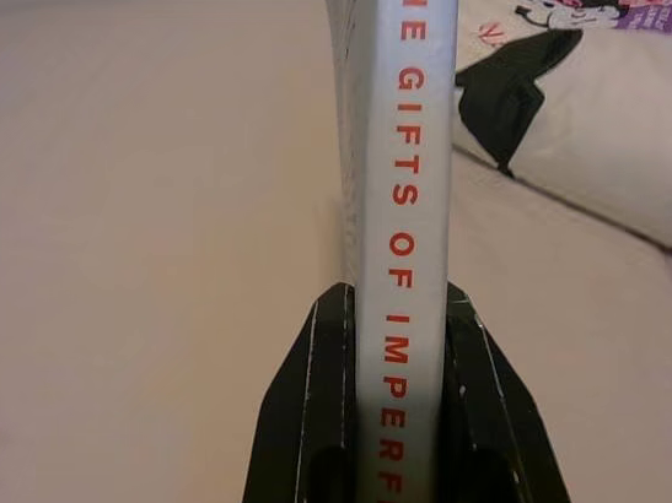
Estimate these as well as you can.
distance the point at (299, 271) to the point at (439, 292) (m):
0.29
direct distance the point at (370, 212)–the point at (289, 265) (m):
0.29
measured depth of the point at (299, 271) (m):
0.35
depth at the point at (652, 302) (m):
0.35
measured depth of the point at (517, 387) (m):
0.07
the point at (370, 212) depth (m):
0.07
